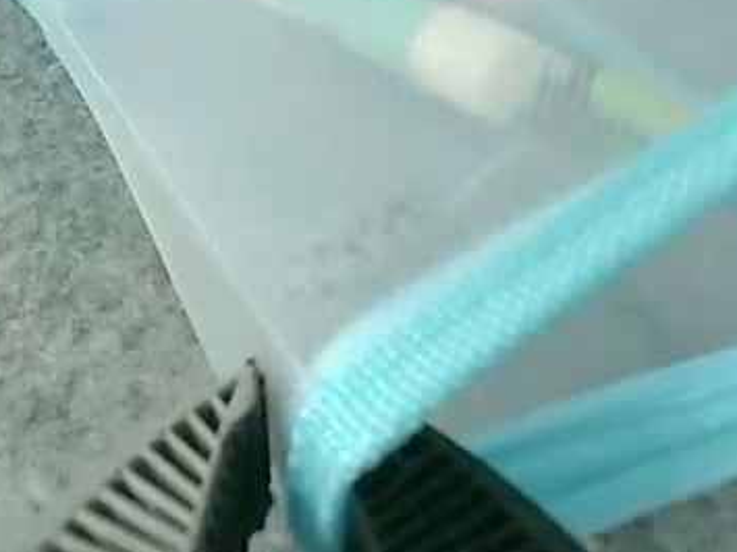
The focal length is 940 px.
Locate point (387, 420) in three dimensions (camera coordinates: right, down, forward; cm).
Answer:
(0.2, 1.6, 10.1)

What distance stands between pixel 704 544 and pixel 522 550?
9.5cm

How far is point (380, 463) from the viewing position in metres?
0.103

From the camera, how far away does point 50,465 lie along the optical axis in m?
0.192

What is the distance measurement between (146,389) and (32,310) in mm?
34

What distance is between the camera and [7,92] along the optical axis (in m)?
0.229

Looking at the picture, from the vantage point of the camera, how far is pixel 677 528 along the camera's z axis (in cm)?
17.1

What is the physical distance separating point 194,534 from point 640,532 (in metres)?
0.106

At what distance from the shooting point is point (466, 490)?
3.86 inches

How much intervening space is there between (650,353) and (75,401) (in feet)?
0.379

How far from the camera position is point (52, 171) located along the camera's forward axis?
0.715 ft

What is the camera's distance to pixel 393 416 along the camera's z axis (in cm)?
10.2

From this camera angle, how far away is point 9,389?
199 mm

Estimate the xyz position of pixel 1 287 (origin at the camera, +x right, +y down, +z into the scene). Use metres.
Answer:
(-0.082, 0.002, 0.209)

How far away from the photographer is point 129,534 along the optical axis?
94 millimetres

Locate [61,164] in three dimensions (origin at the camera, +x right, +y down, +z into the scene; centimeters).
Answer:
(-7.2, -2.6, 21.8)
